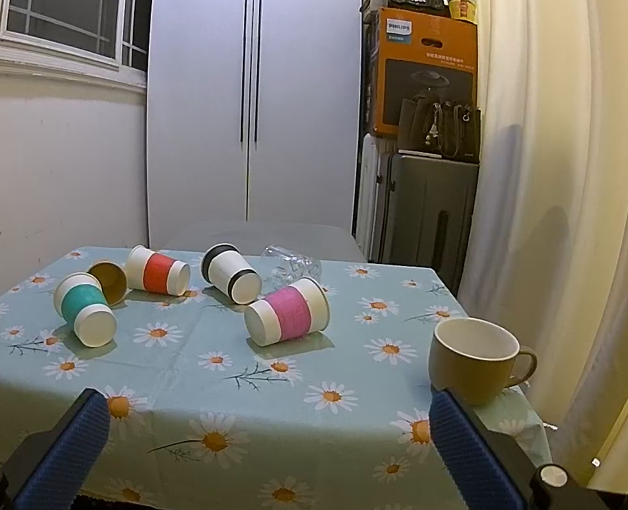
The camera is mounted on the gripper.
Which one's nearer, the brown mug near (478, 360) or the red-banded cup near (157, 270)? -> brown mug
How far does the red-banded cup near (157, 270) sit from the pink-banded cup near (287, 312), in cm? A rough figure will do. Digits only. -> 24
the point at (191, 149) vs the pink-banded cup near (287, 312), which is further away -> point at (191, 149)
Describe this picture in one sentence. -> Several paper cups with colored bands lie on a table with a flowered cloth, along with a mug and a clear plastic item, in a room with a tall white cabinet and a pale curtain.
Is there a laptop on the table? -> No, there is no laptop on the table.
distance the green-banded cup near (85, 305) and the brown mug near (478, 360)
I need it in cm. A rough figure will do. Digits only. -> 45
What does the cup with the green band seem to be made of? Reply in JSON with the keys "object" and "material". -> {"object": "cup with the green band", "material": "paper"}
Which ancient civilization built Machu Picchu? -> Machu Picchu was built by the Inca.
